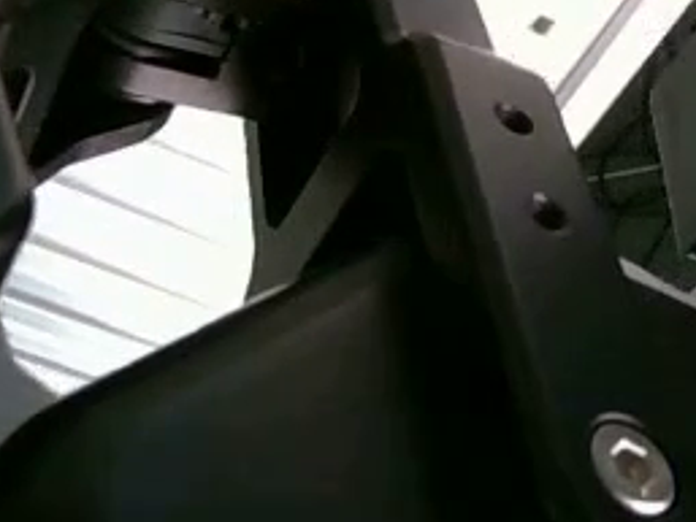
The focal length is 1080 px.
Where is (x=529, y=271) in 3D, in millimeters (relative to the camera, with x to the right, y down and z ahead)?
(13, 1, 78)

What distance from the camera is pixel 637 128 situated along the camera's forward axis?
1.406 m

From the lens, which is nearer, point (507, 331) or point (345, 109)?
point (507, 331)

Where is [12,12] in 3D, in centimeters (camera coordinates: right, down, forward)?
(-2.5, -1.9, 8.3)

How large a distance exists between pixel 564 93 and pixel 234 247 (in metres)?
0.160

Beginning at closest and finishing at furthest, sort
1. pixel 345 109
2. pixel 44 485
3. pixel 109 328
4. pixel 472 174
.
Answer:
pixel 44 485
pixel 472 174
pixel 345 109
pixel 109 328

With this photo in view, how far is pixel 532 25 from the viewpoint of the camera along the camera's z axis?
377mm

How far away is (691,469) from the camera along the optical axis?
71mm

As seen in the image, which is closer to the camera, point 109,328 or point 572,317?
point 572,317

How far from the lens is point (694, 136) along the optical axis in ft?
0.465

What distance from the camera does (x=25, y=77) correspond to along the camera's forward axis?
90 mm

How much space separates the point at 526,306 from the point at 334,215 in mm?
31

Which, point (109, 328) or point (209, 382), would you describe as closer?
point (209, 382)

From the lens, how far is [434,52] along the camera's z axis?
0.305 ft

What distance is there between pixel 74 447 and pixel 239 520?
1.0 centimetres

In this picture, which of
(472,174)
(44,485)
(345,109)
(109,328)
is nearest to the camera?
(44,485)

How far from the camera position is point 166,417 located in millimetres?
67

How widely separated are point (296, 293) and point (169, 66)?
0.039m

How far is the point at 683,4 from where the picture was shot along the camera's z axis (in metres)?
0.359

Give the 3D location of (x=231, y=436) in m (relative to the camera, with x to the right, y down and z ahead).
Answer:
(-0.007, 0.011, 0.068)

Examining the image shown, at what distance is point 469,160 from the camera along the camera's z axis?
84 millimetres
